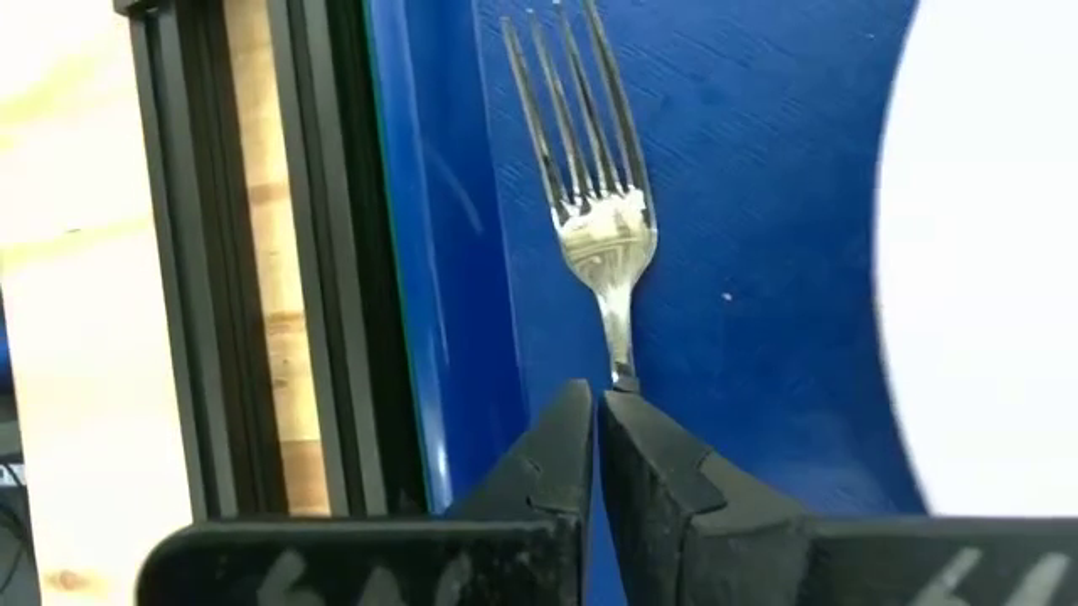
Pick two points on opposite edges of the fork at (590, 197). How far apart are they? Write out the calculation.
Physical size ≈ 2.6 cm
Endpoints: (550, 208), (647, 182)
Apparent size = √((647 − 550)² + (208 − 182)²) = 100 px
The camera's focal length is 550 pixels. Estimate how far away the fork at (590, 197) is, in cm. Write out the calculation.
Distance from the camera = focal length × physical size ÷ apparent size = 550 × 2.6 ÷ 100 = 14.3 cm
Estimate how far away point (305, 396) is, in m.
0.179
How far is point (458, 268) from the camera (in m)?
0.146
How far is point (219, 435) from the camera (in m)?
0.172
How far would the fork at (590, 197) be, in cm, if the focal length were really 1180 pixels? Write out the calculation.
Distance from the camera = focal length × physical size ÷ apparent size = 1180 × 2.6 ÷ 100 = 30.7 cm
